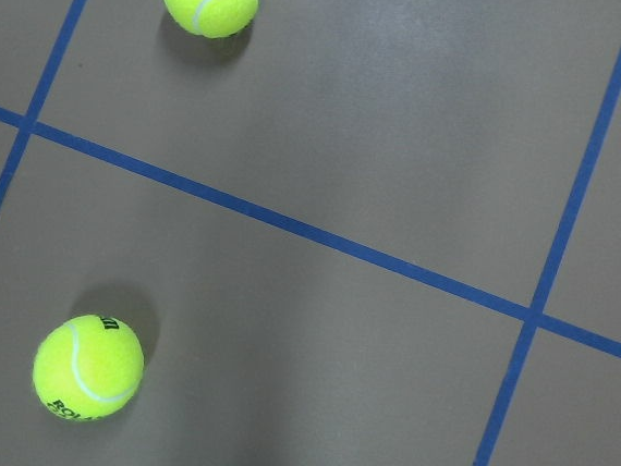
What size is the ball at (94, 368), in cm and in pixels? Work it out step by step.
Physical size ≈ 6.8 cm
Edge pixels: (33, 368), (143, 368)
Size in pixels = 143 − 33 = 110 px
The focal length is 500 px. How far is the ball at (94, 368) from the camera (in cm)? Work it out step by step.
Depth = focal length × physical size ÷ size in pixels = 500 × 6.8 ÷ 110 = 30.9 cm
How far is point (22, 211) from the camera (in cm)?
38.3
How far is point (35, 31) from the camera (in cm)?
39.0
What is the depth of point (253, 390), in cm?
36.9
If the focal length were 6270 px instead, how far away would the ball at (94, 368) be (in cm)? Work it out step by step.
Depth = focal length × physical size ÷ size in pixels = 6270 × 6.8 ÷ 110 = 387.6 cm
